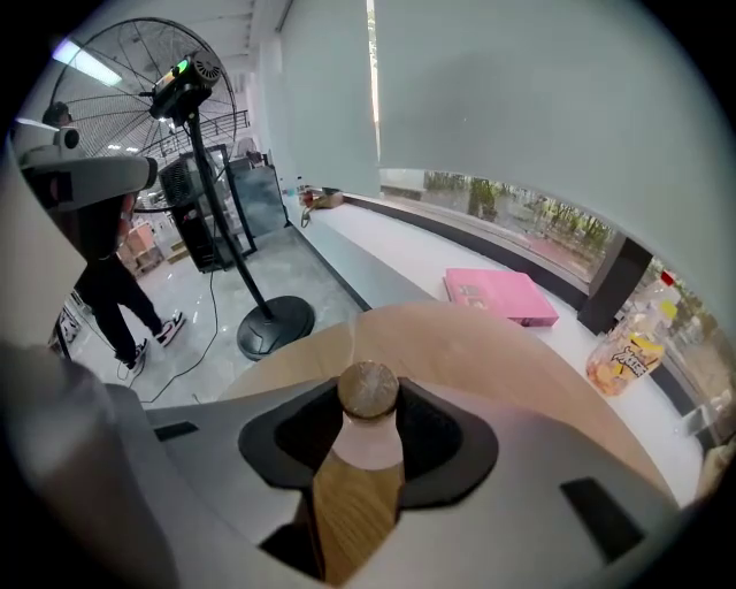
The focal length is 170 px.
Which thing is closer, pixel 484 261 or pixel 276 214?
pixel 484 261

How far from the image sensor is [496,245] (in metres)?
0.470

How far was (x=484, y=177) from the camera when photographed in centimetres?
33.2

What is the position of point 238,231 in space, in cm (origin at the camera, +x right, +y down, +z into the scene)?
(-167.6, -75.9, 182.2)

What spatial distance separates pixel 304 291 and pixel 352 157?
2.747 ft

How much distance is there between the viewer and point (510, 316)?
29.3cm

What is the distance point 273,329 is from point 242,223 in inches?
47.38

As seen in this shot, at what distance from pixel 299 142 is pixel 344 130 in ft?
3.137

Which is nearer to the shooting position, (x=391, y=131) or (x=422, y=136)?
(x=422, y=136)

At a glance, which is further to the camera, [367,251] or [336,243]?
[336,243]

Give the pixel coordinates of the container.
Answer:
[369, 403]

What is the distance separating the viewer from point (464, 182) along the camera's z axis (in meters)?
0.553

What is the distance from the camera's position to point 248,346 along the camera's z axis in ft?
2.445

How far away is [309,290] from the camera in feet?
3.571

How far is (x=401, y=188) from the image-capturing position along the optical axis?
814 millimetres

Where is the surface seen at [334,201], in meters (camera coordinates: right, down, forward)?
(-0.247, -0.601, 1.073)

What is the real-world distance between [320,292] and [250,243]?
3.513ft

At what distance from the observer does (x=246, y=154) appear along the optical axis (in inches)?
99.05
